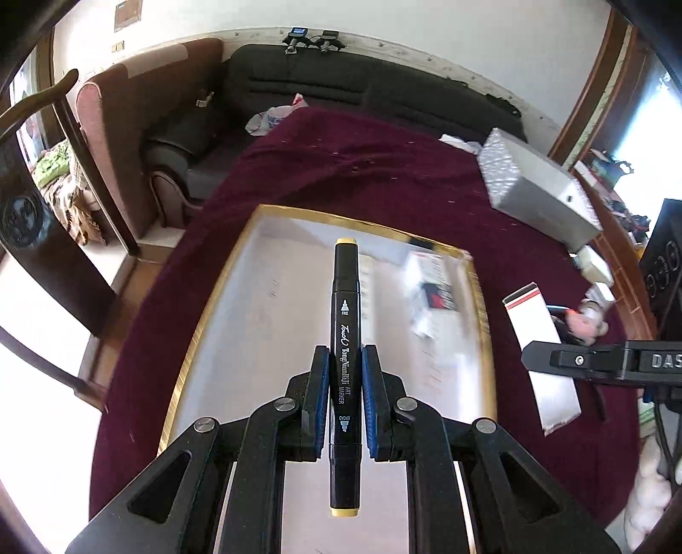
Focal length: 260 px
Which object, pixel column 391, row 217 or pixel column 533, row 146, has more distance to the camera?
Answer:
pixel column 533, row 146
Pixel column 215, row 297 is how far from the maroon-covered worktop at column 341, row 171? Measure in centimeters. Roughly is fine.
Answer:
26
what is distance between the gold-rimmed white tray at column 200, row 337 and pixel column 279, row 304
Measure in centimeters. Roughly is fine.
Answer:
8
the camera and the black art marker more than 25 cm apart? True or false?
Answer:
false
